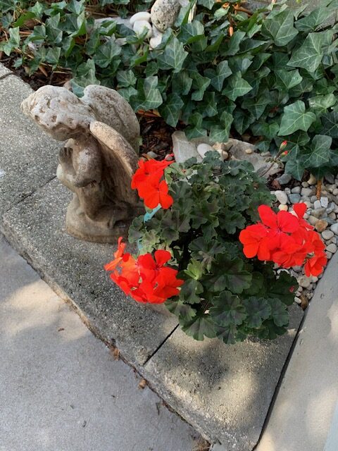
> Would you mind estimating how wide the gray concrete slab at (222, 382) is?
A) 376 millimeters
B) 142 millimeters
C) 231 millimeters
C)
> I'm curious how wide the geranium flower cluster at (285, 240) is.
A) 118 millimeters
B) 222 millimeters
A)
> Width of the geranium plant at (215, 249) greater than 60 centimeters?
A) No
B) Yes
A)
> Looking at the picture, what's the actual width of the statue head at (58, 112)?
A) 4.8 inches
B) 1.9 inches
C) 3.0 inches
C)
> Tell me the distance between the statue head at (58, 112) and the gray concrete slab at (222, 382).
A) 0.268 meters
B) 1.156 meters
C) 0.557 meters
C)
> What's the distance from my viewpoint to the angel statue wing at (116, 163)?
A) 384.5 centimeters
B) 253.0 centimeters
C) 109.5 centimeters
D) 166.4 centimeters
C)
